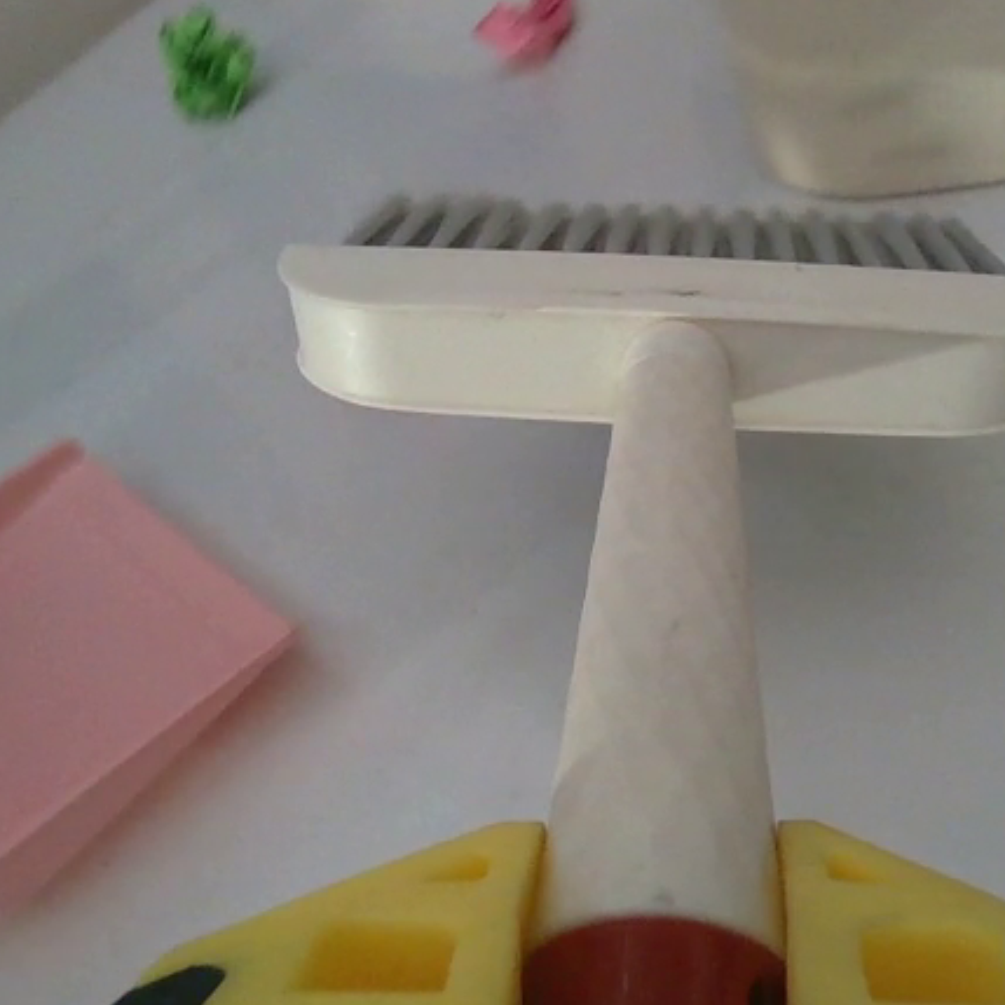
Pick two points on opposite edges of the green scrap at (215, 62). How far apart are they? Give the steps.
True span ≈ 4.8 cm
Endpoints: (168, 72), (255, 54)
Span in the image = √((255 − 168)² + (72 − 54)²) = 89 px
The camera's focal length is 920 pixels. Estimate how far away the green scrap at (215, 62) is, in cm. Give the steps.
Depth = focal length × true span ÷ span in the image = 920 × 4.8 ÷ 89 = 49.6 cm
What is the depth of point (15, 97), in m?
0.614
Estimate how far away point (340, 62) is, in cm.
51.4
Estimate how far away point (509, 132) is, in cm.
42.8
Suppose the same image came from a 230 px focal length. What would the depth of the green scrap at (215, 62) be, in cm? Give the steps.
Depth = focal length × true span ÷ span in the image = 230 × 4.8 ÷ 89 = 12.4 cm
